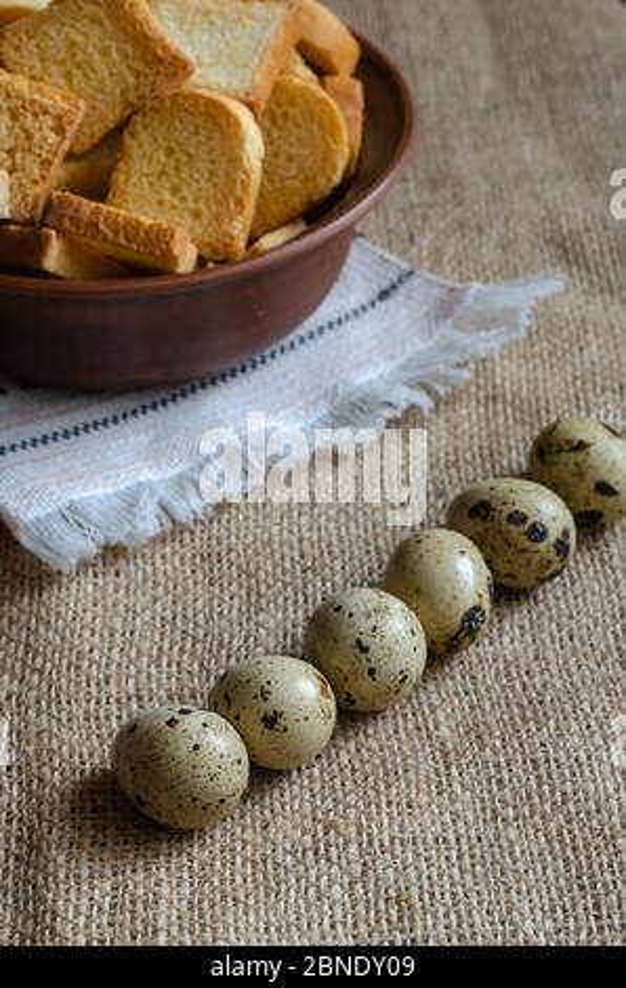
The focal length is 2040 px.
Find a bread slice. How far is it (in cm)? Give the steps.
Position in the image: (194, 169)
Edge pixels: (156, 104), (242, 255)
Size in the image = sqrt((242 - 156)**2 + (255 - 104)**2) = 174 px
Real size ~ 4.6 cm
Distance = focal length * real size / size in the image = 2040 * 4.6 / 174 = 53.9 cm
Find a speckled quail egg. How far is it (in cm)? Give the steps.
Position in the image: (181, 766)
Edge pixels: (116, 741), (244, 791)
Size in the image = sqrt((244 - 116)**2 + (791 - 741)**2) = 137 px
Real size ~ 3.0 cm
Distance = focal length * real size / size in the image = 2040 * 3.0 / 137 = 44.7 cm
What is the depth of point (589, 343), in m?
0.601
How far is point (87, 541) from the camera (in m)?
0.526
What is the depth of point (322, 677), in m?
0.469
